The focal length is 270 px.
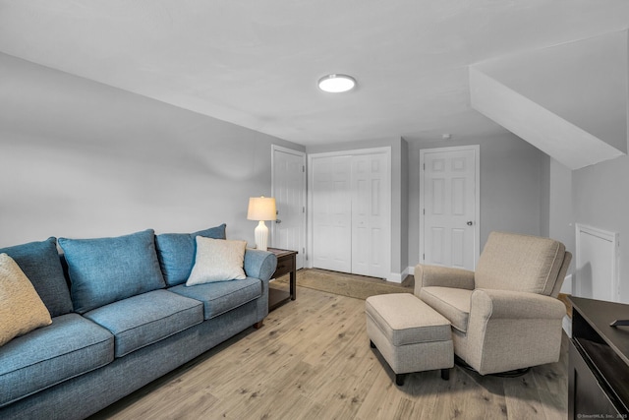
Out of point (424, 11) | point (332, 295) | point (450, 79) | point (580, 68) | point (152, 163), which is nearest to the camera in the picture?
point (424, 11)

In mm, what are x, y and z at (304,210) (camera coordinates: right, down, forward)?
(-177, 0, 4621)

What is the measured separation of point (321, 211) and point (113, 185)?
2954 millimetres

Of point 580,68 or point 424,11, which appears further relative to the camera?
point 580,68

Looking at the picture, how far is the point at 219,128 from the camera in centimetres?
314

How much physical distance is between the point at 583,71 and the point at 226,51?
2.11 m

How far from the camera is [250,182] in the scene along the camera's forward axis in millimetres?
3541

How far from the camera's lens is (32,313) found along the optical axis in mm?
1424

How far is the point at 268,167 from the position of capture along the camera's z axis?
382 centimetres

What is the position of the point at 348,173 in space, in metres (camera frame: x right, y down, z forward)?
(0.55, -0.59, 4.35)

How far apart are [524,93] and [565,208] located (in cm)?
218

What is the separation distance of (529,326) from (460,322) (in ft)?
1.31

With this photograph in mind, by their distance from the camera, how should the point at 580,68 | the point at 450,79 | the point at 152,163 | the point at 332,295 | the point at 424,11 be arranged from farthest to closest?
1. the point at 332,295
2. the point at 152,163
3. the point at 450,79
4. the point at 580,68
5. the point at 424,11

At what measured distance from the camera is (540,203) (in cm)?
356

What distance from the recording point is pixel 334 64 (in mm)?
1833

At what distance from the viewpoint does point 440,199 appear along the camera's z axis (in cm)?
407

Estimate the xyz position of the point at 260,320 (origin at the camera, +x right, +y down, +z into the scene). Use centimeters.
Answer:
(-50, 102, 251)

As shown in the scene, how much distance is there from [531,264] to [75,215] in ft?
11.2

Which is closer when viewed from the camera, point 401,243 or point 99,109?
point 99,109

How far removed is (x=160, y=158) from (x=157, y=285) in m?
1.21

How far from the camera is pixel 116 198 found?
2301mm

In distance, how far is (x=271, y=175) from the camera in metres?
3.88

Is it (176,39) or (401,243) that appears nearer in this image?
(176,39)
